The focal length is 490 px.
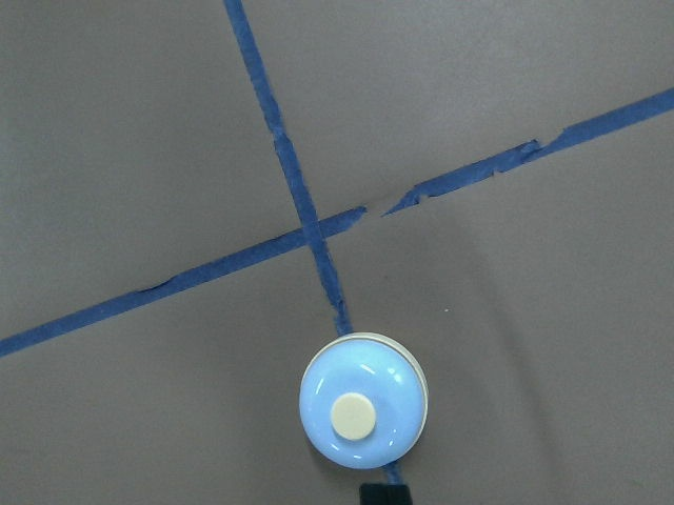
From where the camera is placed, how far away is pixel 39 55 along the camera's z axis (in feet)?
1.01

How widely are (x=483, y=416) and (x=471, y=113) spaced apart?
156 mm

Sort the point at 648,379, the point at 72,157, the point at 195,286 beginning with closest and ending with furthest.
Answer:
the point at 648,379, the point at 195,286, the point at 72,157

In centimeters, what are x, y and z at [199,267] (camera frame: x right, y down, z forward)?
(-7.9, 1.0, 27.9)

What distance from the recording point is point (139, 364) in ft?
0.92

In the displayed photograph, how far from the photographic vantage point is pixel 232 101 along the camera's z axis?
0.28 m

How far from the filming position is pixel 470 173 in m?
0.25

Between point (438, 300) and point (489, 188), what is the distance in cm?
6.3

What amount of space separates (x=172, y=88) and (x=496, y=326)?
228 mm

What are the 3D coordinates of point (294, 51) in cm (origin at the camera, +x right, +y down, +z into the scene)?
(-2.5, -11.4, 27.7)

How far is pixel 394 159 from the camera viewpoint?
0.26m

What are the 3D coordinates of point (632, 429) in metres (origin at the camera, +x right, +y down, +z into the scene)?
(0.140, 0.085, 0.231)

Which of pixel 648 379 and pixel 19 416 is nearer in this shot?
pixel 648 379

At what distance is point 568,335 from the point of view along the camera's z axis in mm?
240

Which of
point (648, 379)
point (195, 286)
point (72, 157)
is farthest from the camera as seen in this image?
point (72, 157)

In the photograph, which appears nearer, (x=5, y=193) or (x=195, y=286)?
(x=195, y=286)

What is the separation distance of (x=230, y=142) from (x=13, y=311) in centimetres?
17.2

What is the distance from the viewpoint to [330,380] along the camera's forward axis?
0.22 metres

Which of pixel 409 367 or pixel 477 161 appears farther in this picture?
pixel 477 161

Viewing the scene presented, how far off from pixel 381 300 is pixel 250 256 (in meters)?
0.08

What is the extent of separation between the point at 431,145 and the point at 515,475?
0.17m

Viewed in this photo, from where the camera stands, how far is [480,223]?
25.1cm

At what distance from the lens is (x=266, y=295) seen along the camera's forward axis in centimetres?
27.0
